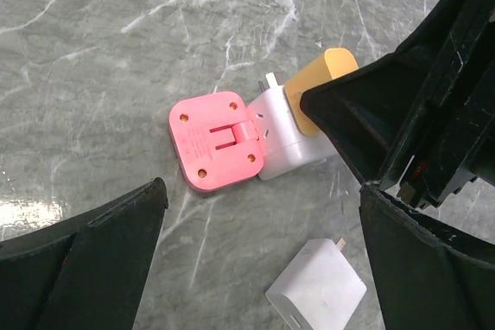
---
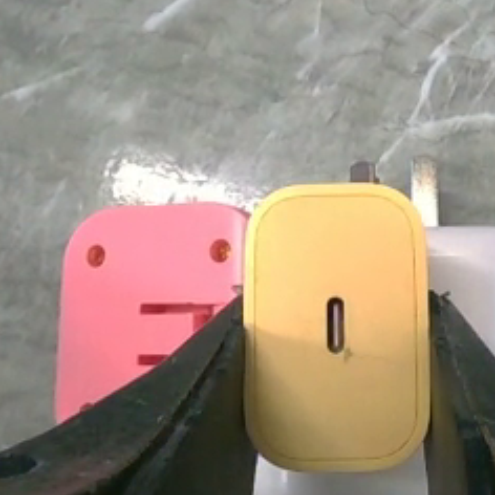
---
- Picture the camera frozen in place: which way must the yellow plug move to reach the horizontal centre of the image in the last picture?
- left
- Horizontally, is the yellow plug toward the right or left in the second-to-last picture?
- right
